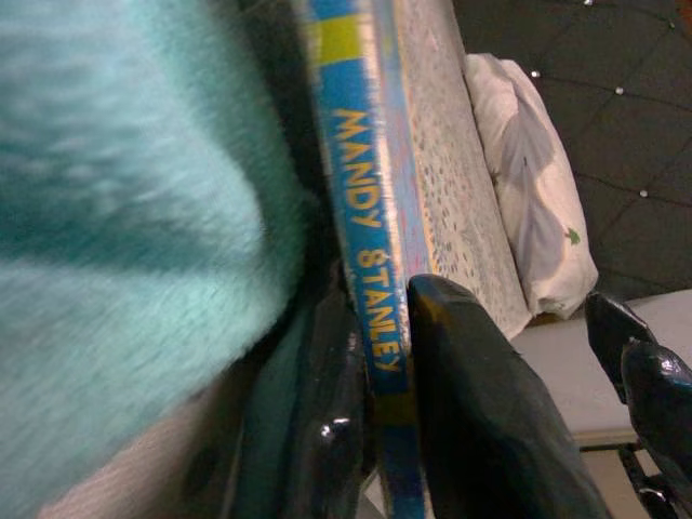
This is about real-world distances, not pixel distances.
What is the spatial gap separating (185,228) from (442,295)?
0.043 metres

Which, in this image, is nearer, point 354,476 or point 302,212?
point 354,476

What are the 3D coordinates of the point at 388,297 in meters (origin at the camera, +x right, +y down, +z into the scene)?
(0.006, 0.006, 0.070)

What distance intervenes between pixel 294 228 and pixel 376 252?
0.019m

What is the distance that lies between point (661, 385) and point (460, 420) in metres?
0.153

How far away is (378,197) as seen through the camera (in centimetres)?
6.7

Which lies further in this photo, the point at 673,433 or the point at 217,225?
the point at 673,433

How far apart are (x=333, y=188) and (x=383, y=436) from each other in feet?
0.143

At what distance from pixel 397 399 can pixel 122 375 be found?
0.042 metres

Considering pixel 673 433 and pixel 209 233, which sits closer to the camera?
pixel 209 233

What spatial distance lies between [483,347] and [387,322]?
1.5cm

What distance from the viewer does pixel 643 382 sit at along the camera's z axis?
0.572ft

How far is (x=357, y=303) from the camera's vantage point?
7.0 centimetres

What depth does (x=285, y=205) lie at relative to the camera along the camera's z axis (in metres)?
0.078

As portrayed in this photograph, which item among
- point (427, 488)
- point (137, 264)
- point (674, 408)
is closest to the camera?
point (137, 264)

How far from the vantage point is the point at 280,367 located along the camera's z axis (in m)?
0.062

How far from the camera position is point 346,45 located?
6.2 cm

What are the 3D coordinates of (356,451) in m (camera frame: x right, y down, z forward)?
(0.001, 0.026, 0.061)

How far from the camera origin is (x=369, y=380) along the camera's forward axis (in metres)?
0.073

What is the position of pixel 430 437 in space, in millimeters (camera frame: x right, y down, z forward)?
(13, 29, 71)

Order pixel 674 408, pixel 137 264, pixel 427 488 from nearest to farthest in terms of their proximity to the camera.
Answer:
pixel 137 264, pixel 427 488, pixel 674 408

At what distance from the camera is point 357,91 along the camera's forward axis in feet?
0.206

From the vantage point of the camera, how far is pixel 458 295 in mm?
78
